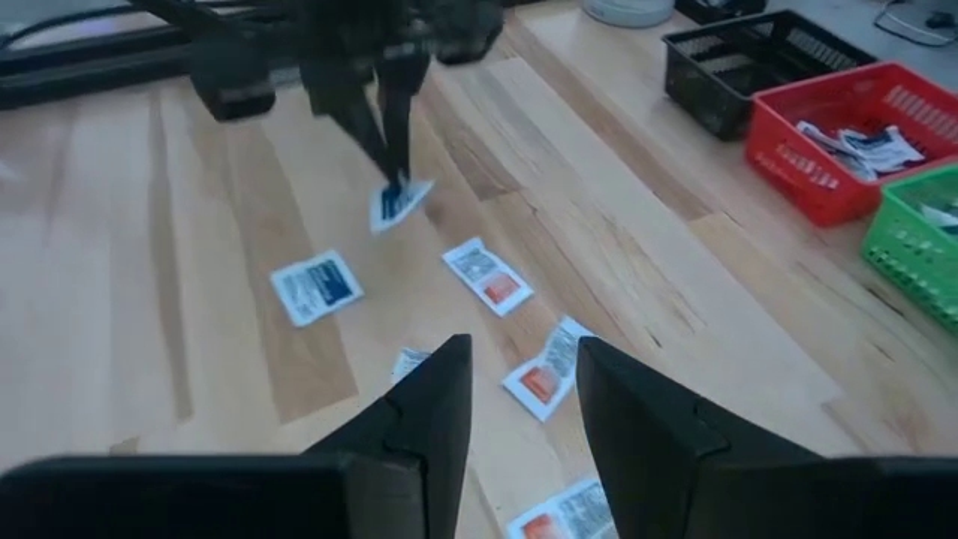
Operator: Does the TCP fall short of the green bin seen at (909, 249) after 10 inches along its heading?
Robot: No
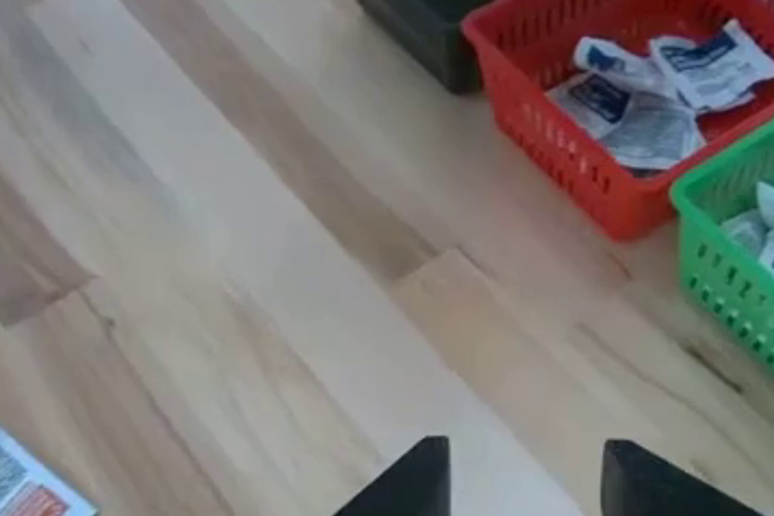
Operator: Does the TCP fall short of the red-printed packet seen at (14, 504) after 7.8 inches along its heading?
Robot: No
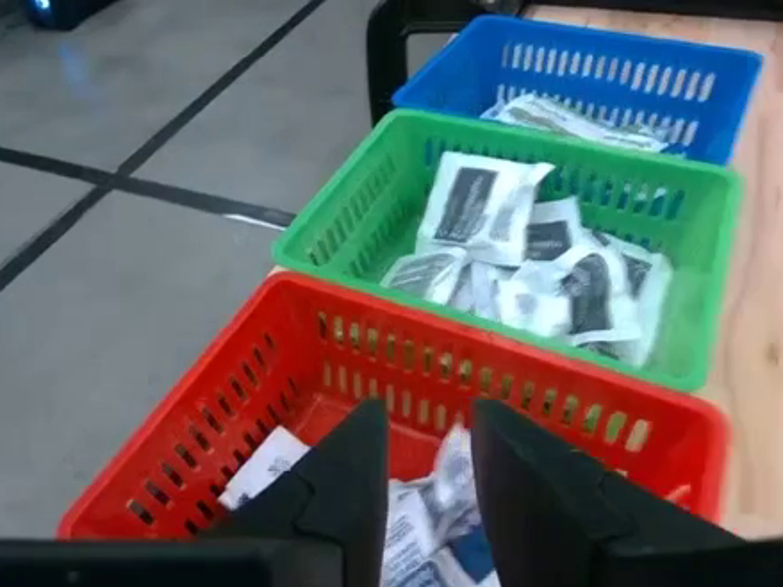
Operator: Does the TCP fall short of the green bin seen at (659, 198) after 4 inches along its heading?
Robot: Yes
